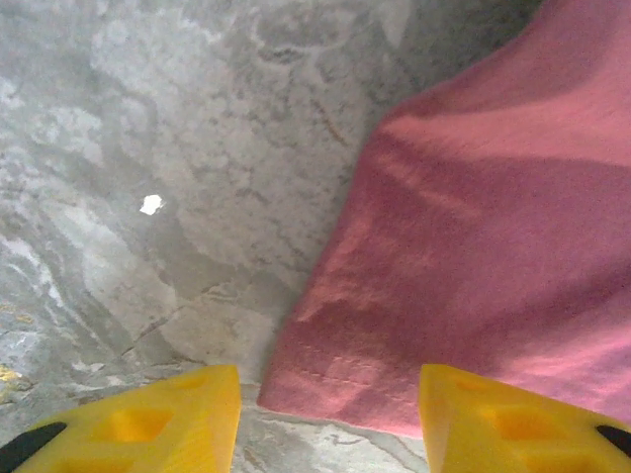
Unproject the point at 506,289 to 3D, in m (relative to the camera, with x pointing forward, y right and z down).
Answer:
(0.093, 0.045, 0.013)

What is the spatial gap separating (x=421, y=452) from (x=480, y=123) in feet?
0.30

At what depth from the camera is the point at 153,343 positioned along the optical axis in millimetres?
97

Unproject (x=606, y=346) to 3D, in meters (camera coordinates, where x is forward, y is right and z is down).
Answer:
(0.098, 0.074, 0.028)

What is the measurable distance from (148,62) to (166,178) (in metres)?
0.02

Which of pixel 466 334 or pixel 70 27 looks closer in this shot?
pixel 70 27

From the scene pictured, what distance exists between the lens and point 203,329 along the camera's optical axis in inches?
3.79

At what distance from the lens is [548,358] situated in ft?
0.33

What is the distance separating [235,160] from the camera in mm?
81

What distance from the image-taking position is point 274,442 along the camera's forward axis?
0.363ft

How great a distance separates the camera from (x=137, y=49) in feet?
0.24

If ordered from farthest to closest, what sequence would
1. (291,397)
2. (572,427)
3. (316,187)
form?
(291,397) > (316,187) > (572,427)

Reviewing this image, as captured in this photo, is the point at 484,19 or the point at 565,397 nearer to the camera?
the point at 484,19

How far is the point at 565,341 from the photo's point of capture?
9.8 cm

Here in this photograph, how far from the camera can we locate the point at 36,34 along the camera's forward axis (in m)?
0.07

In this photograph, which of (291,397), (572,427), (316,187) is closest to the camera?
(572,427)

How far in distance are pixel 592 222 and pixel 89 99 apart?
0.11 meters

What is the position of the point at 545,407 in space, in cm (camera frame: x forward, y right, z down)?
(6.8, 4.0, 3.0)

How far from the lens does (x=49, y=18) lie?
71mm

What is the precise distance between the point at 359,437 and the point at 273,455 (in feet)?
0.08

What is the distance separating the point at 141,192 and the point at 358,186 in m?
0.04

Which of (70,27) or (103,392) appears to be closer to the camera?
(70,27)

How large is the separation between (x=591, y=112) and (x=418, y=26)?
4.0cm
